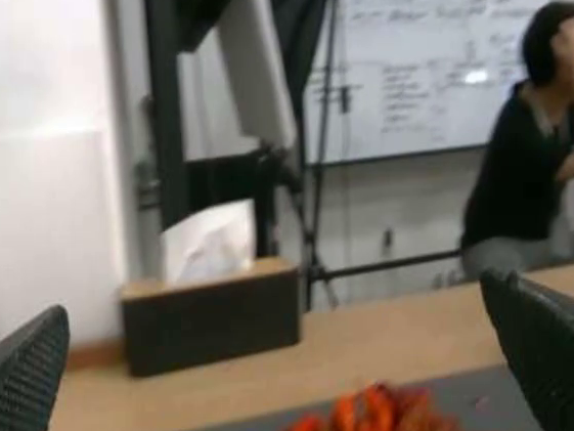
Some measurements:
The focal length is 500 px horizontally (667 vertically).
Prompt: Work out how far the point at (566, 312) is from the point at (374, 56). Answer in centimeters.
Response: 243.7 centimeters

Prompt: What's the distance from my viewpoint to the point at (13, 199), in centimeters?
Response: 62.3 centimeters

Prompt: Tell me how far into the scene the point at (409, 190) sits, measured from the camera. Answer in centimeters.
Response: 230.8 centimeters

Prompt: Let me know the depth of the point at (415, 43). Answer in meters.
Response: 2.454 meters

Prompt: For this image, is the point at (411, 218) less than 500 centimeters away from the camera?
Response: Yes

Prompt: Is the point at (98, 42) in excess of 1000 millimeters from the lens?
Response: No

